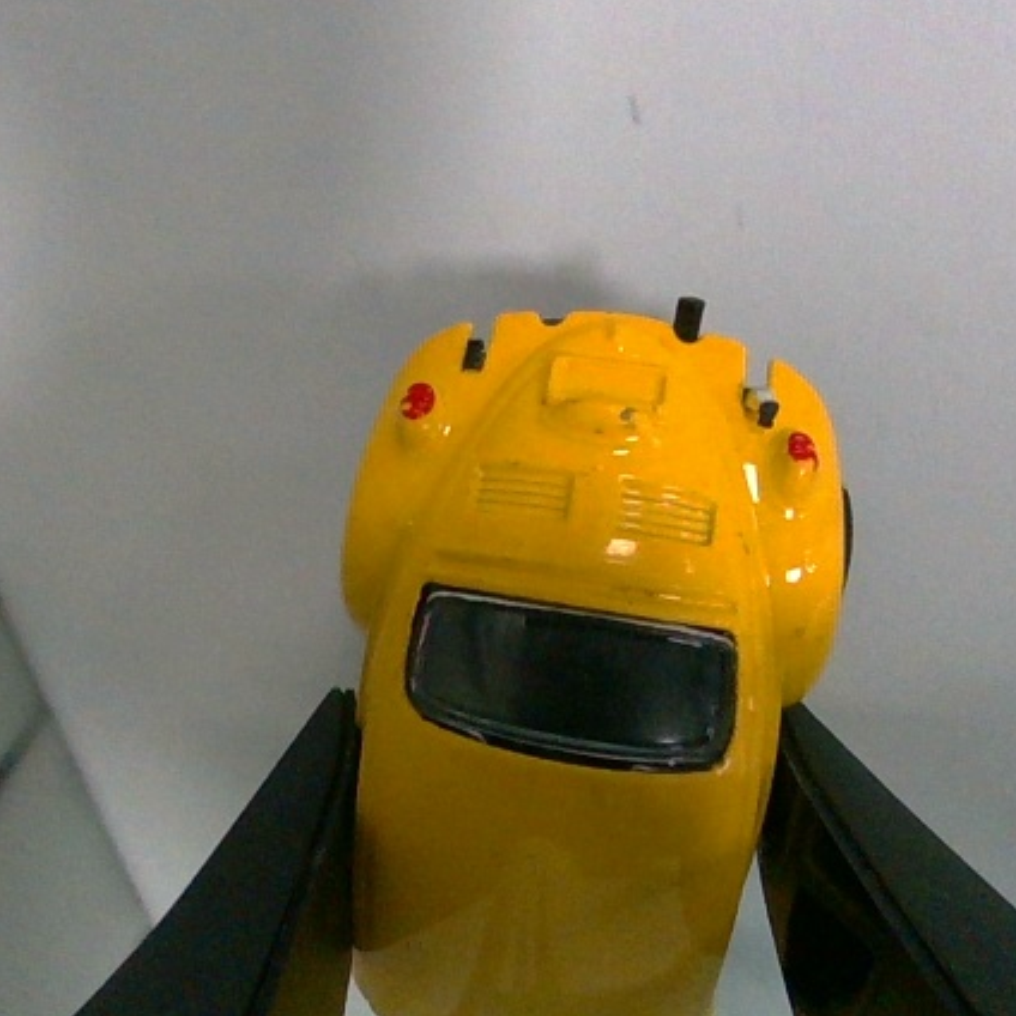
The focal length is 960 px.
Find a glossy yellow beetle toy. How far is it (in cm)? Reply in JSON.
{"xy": [576, 626], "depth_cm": 7.5}
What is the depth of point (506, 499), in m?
0.077
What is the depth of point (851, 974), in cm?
7.2
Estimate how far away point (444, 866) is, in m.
0.077
